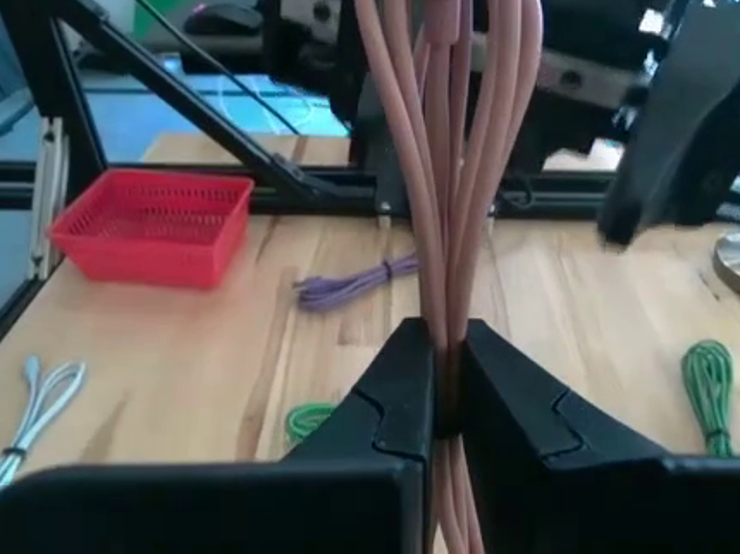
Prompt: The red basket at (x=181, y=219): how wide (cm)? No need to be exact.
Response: 16 centimetres

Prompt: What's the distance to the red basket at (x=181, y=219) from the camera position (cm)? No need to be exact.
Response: 57 centimetres

